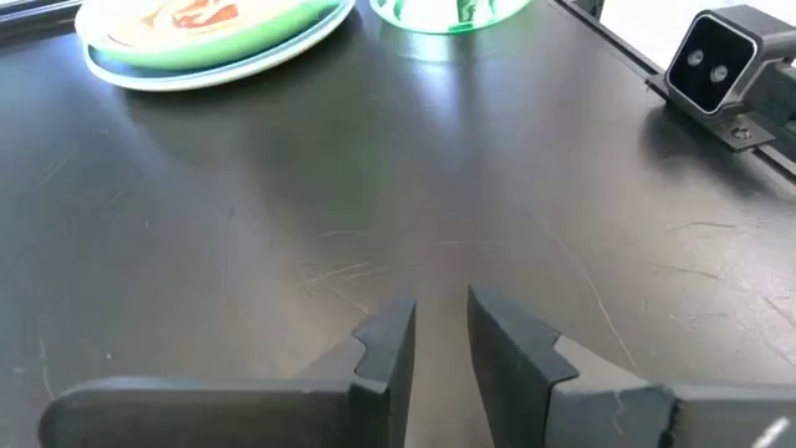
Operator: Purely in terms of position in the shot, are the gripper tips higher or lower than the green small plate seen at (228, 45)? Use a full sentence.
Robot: In the shot, the gripper tips appear lower than the green small plate seen at (228, 45).
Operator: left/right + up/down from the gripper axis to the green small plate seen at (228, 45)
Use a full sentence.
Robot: The sideways and vertical offset from the gripper's axis to the green small plate seen at (228, 45) is 5.8 in left and 3.3 in up.
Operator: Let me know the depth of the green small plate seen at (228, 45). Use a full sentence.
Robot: The picture puts the green small plate seen at (228, 45) at a depth of 12.4 in.
